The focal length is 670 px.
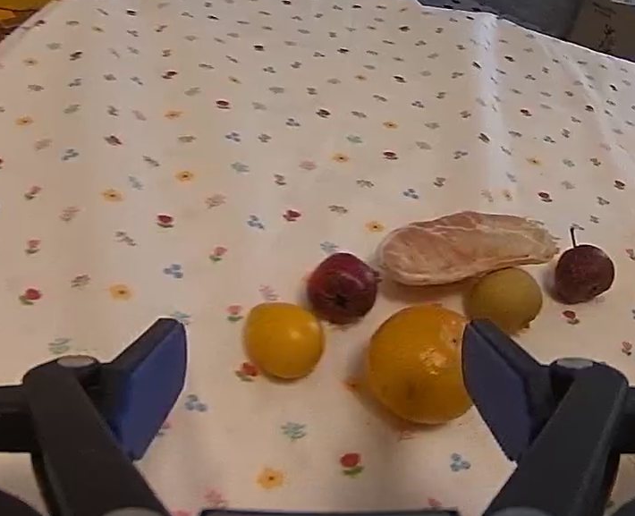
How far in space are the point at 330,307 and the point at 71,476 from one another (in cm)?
17.0

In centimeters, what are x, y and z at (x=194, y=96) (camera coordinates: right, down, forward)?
(-6.4, -8.3, 33.5)

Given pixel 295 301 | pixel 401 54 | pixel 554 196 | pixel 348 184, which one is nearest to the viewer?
pixel 295 301

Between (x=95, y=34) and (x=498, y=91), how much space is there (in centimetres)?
25.3

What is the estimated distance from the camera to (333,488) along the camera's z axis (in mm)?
194

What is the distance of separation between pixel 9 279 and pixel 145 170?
0.277 feet

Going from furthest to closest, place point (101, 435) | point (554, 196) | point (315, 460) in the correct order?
1. point (554, 196)
2. point (315, 460)
3. point (101, 435)

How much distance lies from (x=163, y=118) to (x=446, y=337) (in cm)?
18.9

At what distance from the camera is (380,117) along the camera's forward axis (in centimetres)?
36.0

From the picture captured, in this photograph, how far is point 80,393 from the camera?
0.09 metres

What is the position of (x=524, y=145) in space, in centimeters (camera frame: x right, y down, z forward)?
(12.0, -6.3, 36.8)

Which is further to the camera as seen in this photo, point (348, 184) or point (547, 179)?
point (547, 179)

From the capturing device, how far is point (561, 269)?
27.0 centimetres

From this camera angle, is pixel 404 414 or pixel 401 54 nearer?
pixel 404 414

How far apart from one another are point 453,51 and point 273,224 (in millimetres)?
220

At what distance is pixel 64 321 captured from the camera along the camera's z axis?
0.705 feet

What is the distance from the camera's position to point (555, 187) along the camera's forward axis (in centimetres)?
34.2

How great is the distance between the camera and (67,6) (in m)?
0.36

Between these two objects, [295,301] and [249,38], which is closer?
[295,301]

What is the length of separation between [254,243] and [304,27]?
0.23 meters

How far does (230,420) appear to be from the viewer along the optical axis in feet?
0.68

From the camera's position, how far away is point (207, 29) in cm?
39.4

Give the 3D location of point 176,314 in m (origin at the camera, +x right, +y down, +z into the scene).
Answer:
(-0.050, 0.020, 0.233)
